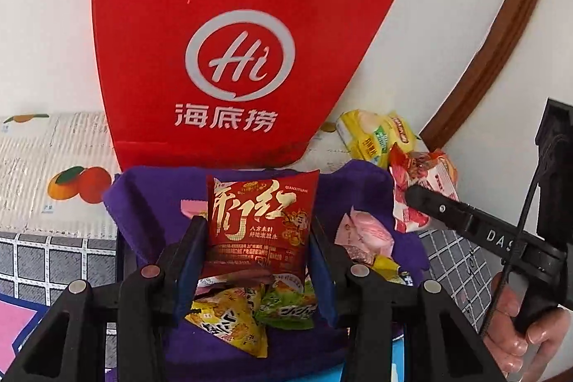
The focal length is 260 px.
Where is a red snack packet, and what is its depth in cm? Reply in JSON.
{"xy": [259, 222], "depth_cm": 10.2}
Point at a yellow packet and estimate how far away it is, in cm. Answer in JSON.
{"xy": [225, 315], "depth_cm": 15.2}
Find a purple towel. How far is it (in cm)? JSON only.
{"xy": [142, 201], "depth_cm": 22.8}
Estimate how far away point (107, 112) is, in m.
0.20
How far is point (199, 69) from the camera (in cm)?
18.5
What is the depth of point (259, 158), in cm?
29.2
